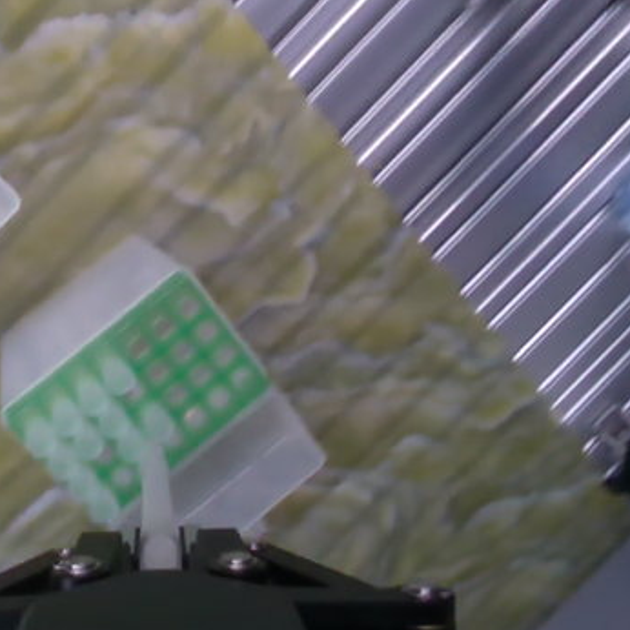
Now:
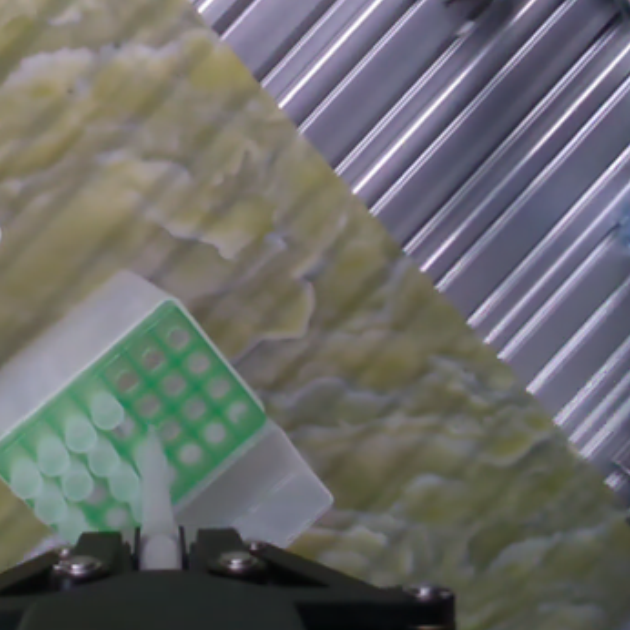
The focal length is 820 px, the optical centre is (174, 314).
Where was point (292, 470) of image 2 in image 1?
[288, 433]
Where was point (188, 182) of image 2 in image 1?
[198, 150]
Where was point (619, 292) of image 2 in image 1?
[610, 264]
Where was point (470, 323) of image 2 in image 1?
[464, 292]
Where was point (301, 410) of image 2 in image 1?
[297, 373]
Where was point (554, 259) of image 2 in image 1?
[548, 232]
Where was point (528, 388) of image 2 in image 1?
[515, 357]
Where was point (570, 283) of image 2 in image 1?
[563, 255]
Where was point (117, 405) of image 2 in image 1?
[129, 371]
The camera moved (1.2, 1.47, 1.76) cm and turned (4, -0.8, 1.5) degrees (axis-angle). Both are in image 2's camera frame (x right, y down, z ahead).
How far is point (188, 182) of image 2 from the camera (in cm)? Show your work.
In image 1: (198, 150)
Lens distortion: small
With the camera's turn undone = (198, 150) rotated by (-4, 0.8, -1.5) degrees = (206, 208)
Parallax in y = 208 − 182 = 26 px
Pixels from centre = 208 − 314 = -106 px
Depth = (focal length × move down − pixels from centre × move ahead) ÷ parallax = (820 × 1.47 − (-106) × 1.76) ÷ 26 = (1205.4 − (-186.56)) ÷ 26 = 1391.96 ÷ 26 = 53.5 cm
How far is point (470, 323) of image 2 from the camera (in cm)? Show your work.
In image 1: (464, 292)
Lens distortion: small
With the camera's turn undone = (464, 292) rotated by (-4, 0.8, -1.5) degrees = (477, 342)
Parallax in y = 342 − 323 = 19 px
Pixels from centre = 342 − 314 = 28 px
Depth = (focal length × move down − pixels from centre × move ahead) ÷ parallax = (820 × 1.47 − 28 × 1.76) ÷ 19 = (1205.4 − 49.28) ÷ 19 = 1156.12 ÷ 19 = 60.8 cm
